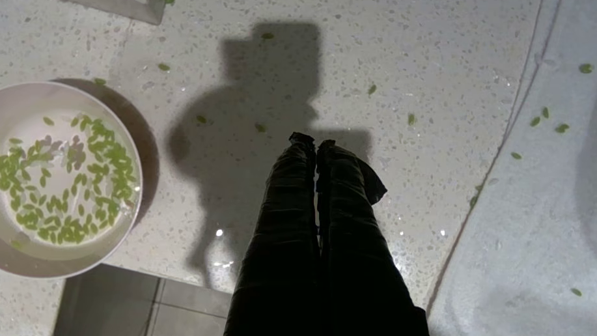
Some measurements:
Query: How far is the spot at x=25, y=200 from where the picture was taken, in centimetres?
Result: About 28.8 cm
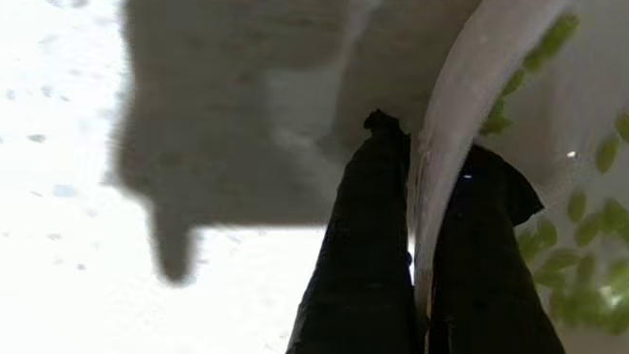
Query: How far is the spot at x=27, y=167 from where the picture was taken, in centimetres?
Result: About 14.8 cm
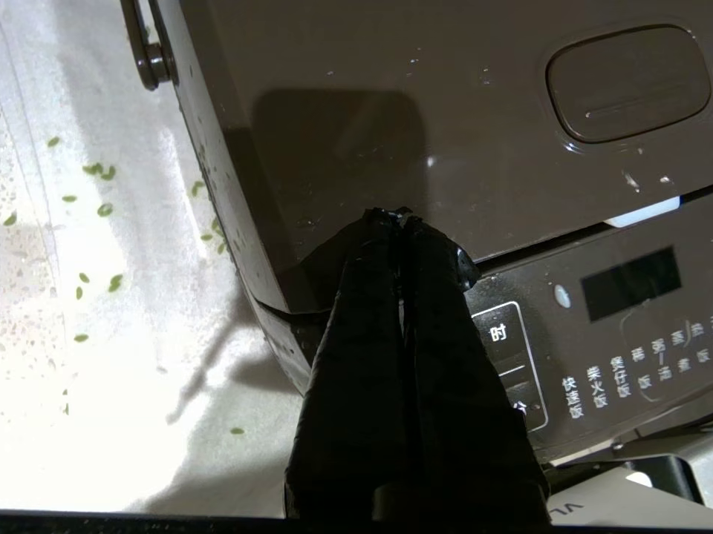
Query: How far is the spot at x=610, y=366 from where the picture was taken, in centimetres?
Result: About 15.4 cm
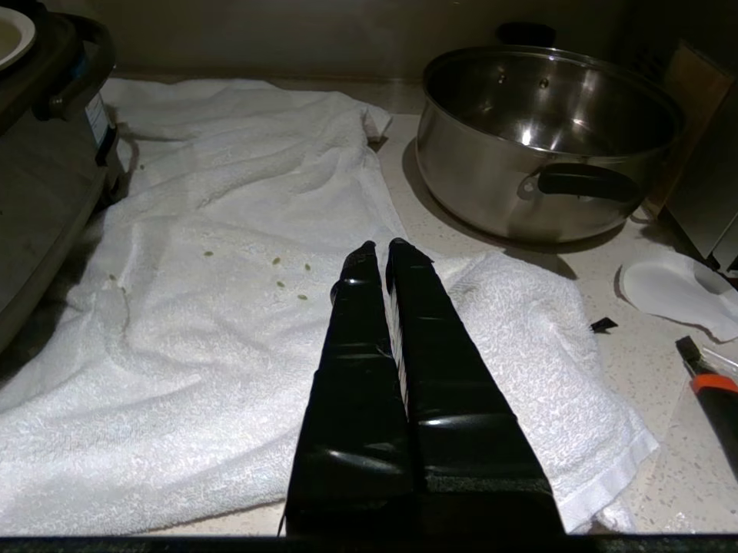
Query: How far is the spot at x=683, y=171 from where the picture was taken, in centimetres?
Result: About 49.0 cm
